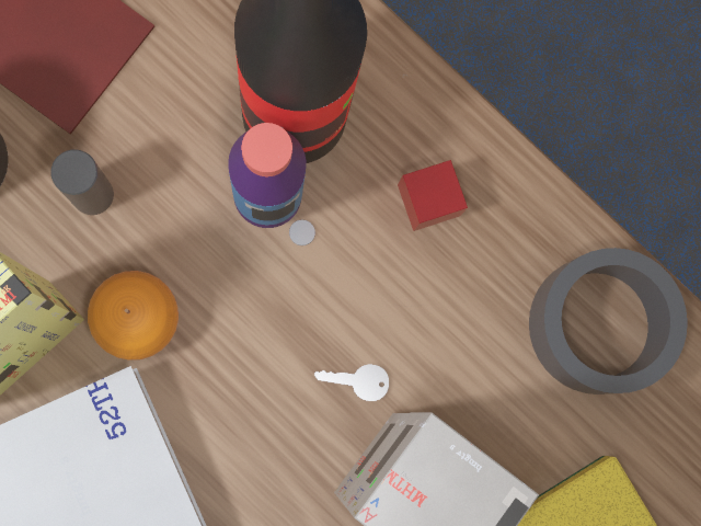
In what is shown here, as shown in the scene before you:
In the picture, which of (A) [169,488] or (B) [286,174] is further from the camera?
(A) [169,488]

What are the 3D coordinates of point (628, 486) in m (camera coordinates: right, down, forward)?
(0.192, 0.154, 0.802)

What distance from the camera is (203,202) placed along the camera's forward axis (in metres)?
0.832

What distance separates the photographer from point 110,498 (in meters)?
0.768

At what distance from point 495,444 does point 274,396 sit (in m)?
0.161

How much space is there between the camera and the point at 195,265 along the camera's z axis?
826mm

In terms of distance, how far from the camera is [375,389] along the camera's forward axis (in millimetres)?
820

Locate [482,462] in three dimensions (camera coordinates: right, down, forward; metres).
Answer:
(0.071, 0.107, 0.620)

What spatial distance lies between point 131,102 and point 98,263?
0.119 metres

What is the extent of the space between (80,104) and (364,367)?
27.6 cm

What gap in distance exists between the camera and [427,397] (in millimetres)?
825

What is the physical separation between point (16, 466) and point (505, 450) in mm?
335

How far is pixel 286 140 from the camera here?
69.0 centimetres

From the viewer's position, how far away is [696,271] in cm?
176.8

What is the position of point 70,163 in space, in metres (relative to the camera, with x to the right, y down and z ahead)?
(-0.181, -0.064, 0.750)

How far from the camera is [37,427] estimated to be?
770mm

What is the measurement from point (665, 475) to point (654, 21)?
114.7 cm

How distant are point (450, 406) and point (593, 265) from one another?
141 mm

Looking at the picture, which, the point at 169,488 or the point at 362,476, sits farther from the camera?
the point at 169,488

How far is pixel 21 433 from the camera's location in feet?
2.523
